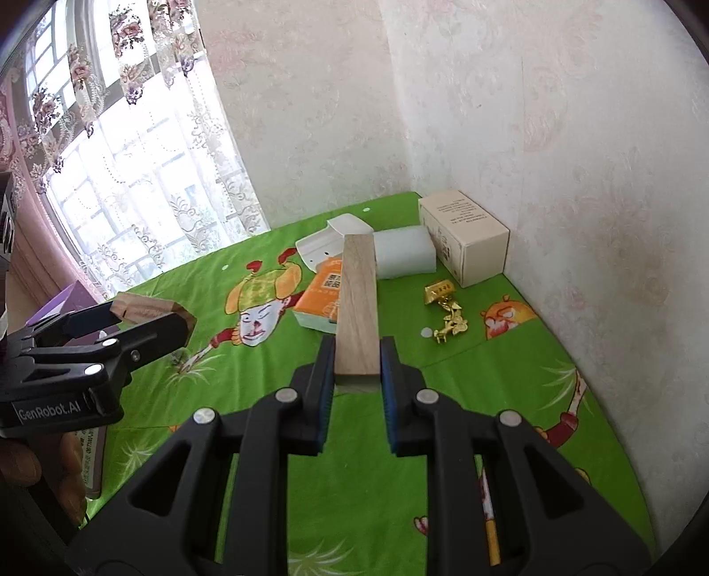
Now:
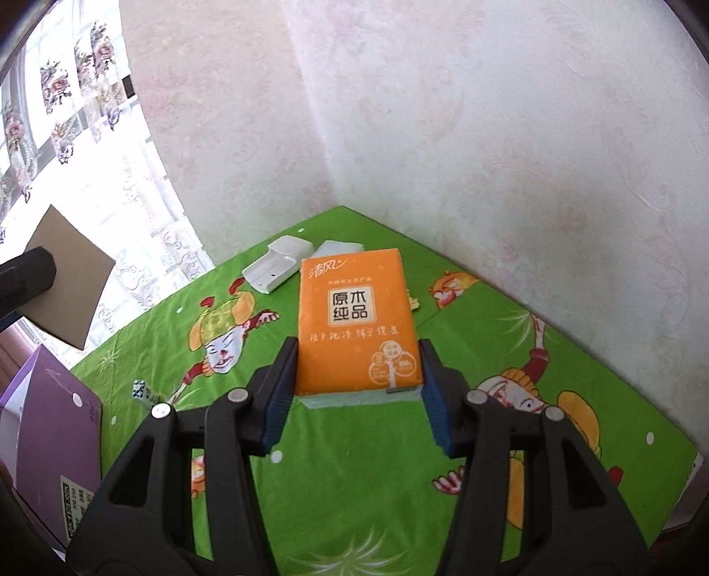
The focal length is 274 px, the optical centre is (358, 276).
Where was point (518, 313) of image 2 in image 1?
[564, 366]
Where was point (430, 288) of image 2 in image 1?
[484, 312]
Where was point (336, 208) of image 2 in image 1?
[407, 193]
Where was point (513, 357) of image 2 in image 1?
[544, 415]
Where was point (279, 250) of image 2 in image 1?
[337, 229]
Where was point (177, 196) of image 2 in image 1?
[241, 154]
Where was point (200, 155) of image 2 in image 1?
[269, 116]
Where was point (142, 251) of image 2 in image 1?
[203, 197]
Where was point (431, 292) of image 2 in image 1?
[484, 316]
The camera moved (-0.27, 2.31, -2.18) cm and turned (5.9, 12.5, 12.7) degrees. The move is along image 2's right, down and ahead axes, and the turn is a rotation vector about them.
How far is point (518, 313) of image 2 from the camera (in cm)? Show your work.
In image 1: (564, 366)
Lens distortion: too large to triangulate
Estimated depth ≈ 21.0 cm
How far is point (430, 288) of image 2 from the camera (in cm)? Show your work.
In image 1: (484, 312)
Lens distortion: too large to triangulate
Estimated depth ≈ 25.7 cm
